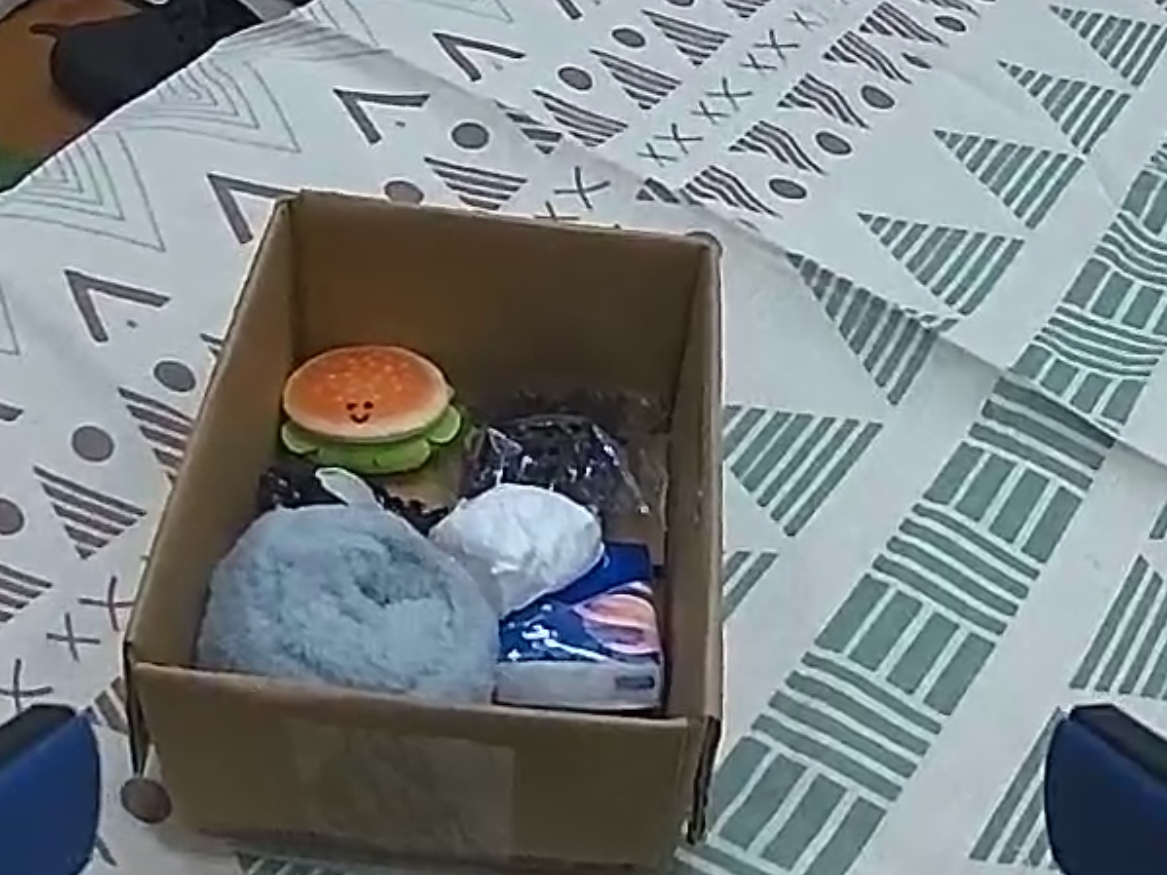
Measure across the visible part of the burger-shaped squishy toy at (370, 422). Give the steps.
Real size ~ 4.9 cm
Endpoints: (367, 475), (375, 344)
Size in the image = sqrt((375 - 367)**2 + (475 - 344)**2) = 131 px
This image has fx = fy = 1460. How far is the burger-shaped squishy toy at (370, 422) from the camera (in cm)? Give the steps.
Distance = focal length * real size / size in the image = 1460 * 4.9 / 131 = 54.6 cm
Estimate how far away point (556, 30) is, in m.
0.728
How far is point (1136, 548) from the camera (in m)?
0.525
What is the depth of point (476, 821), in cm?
38.8
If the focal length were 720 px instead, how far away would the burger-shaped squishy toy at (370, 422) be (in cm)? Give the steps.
Distance = focal length * real size / size in the image = 720 * 4.9 / 131 = 26.9 cm
